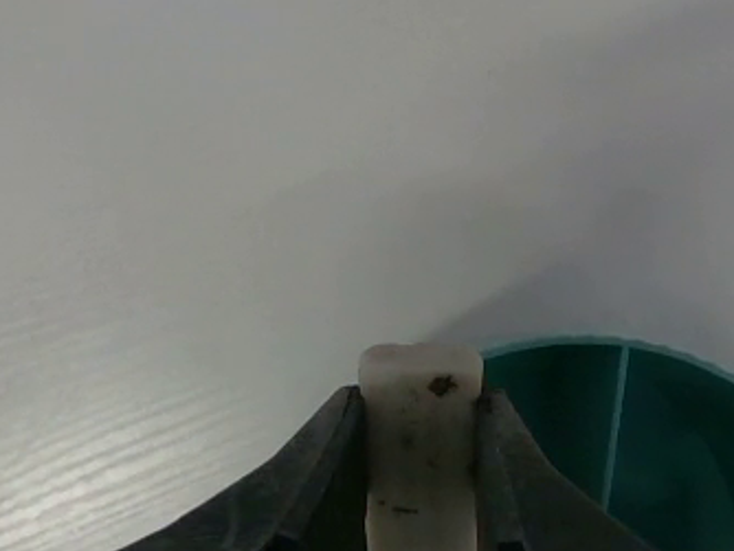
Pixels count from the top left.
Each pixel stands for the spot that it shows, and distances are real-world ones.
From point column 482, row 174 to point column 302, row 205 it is 6 cm.
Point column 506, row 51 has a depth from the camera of 28 cm.
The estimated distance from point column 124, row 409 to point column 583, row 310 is 15 cm.
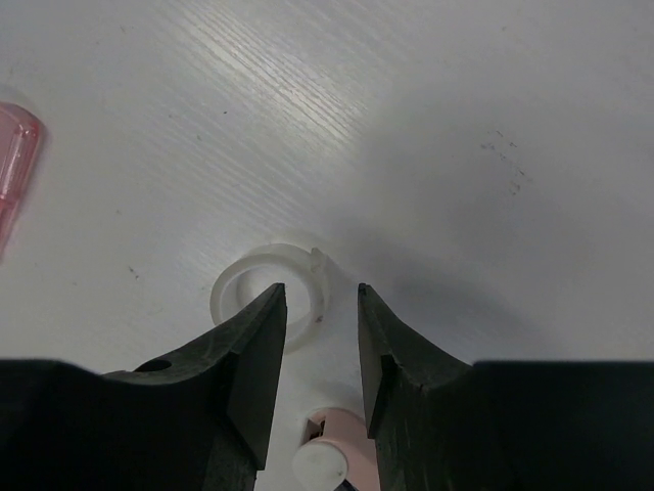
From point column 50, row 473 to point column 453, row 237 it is 16 cm.
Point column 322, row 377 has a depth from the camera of 20 cm.
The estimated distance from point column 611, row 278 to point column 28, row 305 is 29 cm.
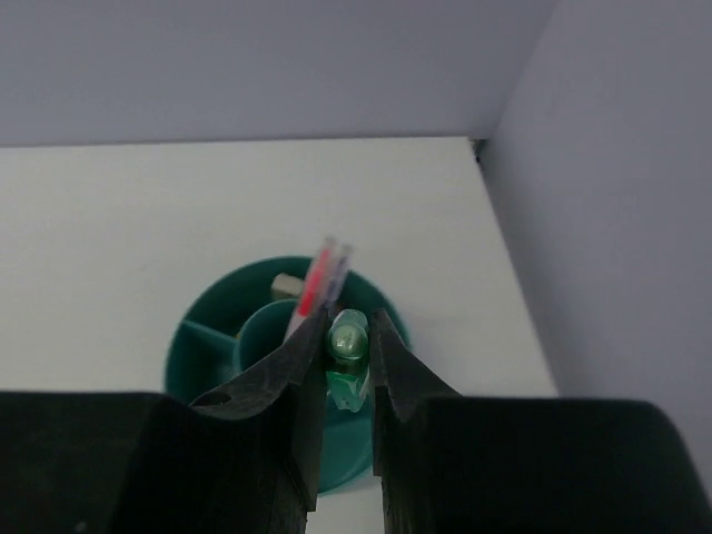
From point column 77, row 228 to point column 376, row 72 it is 31 cm.
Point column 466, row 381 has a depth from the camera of 37 cm.
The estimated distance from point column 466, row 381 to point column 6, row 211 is 43 cm.
